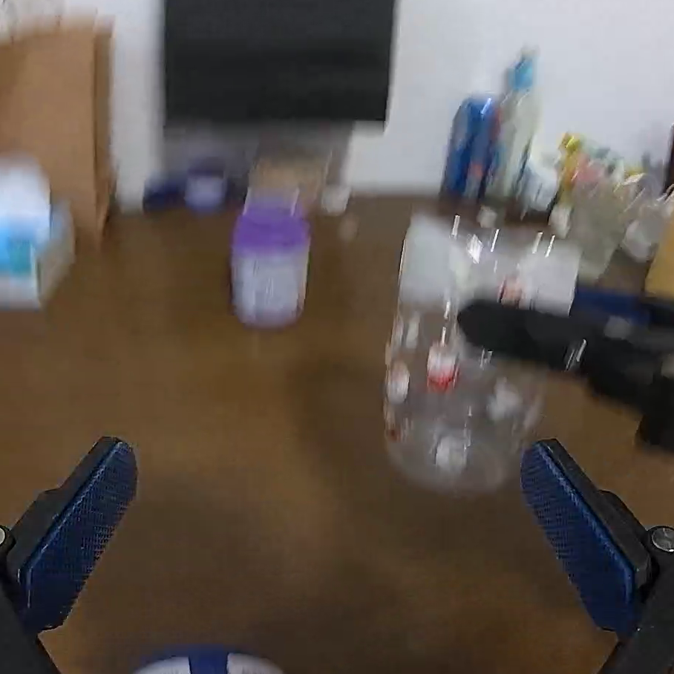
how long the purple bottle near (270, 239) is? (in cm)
My estimate is 10.3 cm.

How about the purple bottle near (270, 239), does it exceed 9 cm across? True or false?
False

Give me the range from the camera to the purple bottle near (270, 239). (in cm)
Approximately 34.4 cm.

